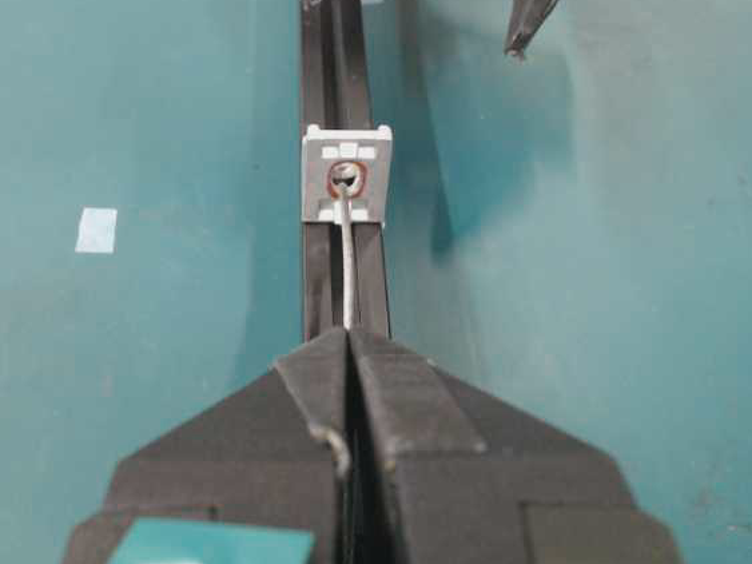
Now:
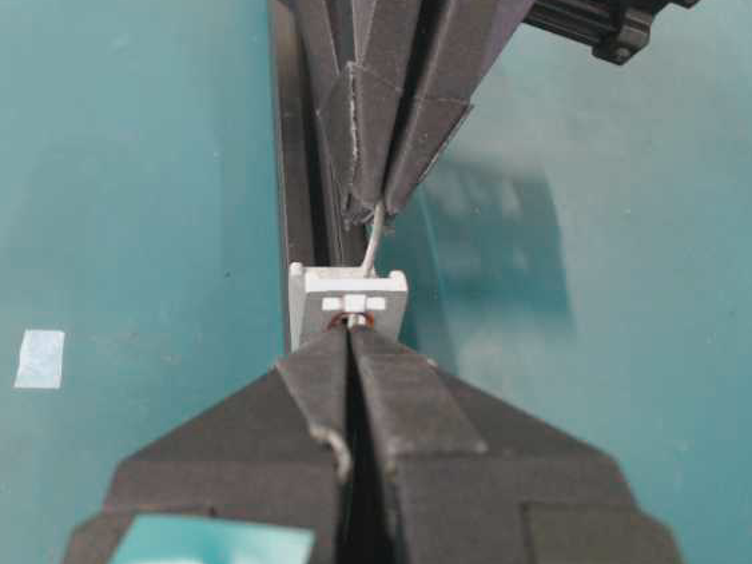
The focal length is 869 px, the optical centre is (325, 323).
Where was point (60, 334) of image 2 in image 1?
[113, 212]
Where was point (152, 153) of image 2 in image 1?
[194, 67]
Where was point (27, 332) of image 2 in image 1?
[85, 209]
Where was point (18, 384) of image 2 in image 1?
[78, 249]
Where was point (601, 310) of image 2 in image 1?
[592, 200]
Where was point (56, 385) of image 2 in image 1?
[110, 250]
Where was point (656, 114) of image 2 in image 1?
[658, 34]
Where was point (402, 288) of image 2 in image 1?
[388, 137]
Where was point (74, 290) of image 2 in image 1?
[125, 177]
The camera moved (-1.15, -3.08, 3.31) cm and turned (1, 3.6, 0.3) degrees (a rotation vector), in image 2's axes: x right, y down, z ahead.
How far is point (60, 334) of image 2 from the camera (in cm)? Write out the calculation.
Same point in image 1: (113, 212)
Lens distortion: small
Without the rotation = (113, 212) rotated by (-1, -3.6, -0.3) degrees = (54, 227)
Disparity in y = 227 - 334 = -107 px
Pixels from centre = 227 - 323 = -96 px
Depth = (focal length · move down - pixels from centre · move ahead) / disparity = (869 · (-3.08) - (-96) · 3.31) / (-107) = (-2676.52 - (-317.76)) / (-107) = -2358.76 / (-107) = 22.0 cm
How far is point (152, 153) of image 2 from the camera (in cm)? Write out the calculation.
Same point in image 1: (194, 67)
Lens distortion: small
Without the rotation = (194, 67) rotated by (-1, -3.6, -0.3) degrees = (137, 81)
Disparity in y = 81 - 153 = -72 px
Pixels from centre = 81 - 323 = -242 px
Depth = (focal length · move down - pixels from centre · move ahead) / disparity = (869 · (-3.08) - (-242) · 3.31) / (-72) = (-2676.52 - (-801.02)) / (-72) = -1875.5 / (-72) = 26.0 cm
